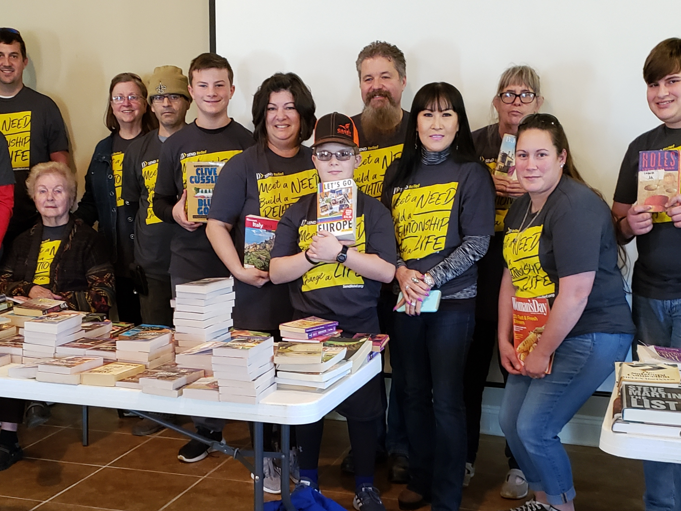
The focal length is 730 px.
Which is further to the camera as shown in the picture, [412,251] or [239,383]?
[412,251]

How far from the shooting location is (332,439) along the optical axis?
11.6 ft

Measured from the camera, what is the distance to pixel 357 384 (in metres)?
2.10

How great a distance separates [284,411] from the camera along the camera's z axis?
6.03 ft

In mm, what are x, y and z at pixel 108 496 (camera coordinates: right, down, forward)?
(-921, 962, 2965)

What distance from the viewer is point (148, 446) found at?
11.5ft

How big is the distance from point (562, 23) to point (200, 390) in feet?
7.57

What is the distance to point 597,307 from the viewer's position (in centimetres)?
227

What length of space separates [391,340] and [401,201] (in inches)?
21.3

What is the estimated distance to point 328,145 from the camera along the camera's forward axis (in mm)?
2400

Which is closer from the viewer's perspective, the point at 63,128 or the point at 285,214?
the point at 285,214

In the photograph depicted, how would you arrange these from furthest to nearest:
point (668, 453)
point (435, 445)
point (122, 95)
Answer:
point (122, 95) → point (435, 445) → point (668, 453)

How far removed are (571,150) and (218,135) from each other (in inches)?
61.5

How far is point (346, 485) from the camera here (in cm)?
302

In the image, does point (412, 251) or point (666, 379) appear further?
point (412, 251)

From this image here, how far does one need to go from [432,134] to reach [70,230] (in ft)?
6.19

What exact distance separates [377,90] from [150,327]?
1291mm

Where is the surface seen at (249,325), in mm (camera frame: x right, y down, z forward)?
(-340, 261, 2757)

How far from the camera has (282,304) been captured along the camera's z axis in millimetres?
2760

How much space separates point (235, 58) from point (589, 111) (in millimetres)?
1764

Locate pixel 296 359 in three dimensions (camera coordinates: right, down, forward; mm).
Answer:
(-116, 274, 1925)

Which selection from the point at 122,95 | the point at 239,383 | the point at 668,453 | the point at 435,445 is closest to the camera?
the point at 668,453

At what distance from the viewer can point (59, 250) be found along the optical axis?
3454mm
